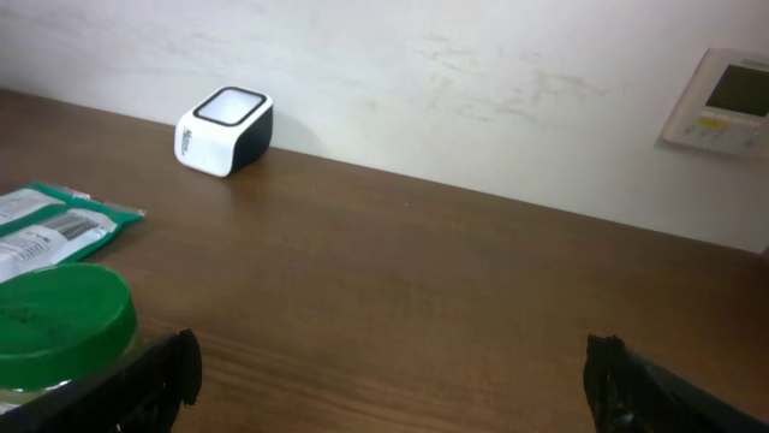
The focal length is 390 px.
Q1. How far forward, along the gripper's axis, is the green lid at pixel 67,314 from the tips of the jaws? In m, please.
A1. approx. 0.081m

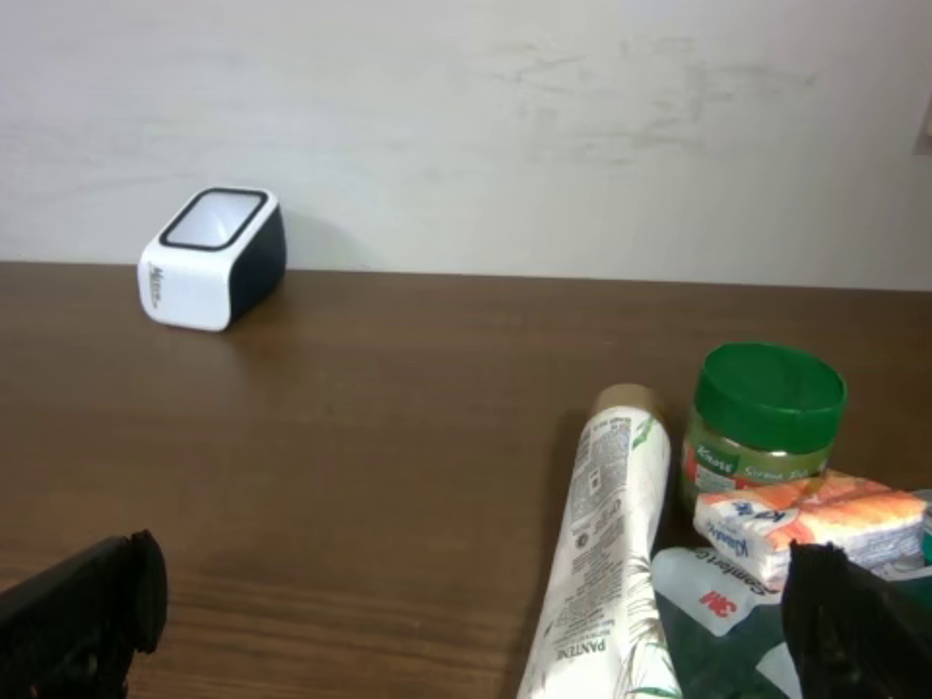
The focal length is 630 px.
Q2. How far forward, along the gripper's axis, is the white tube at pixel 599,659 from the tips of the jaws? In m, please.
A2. approx. 0.079m

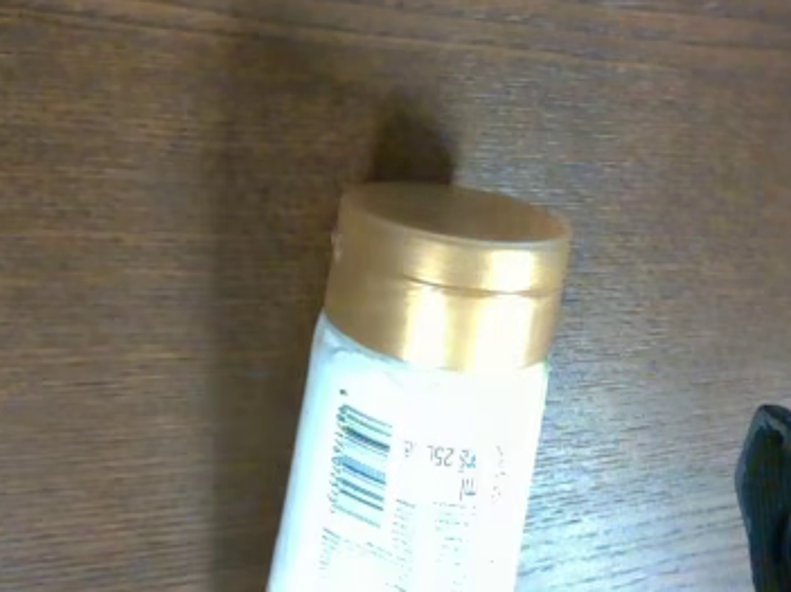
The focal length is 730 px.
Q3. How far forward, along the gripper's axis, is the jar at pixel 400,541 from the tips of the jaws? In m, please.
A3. approx. 0.032m

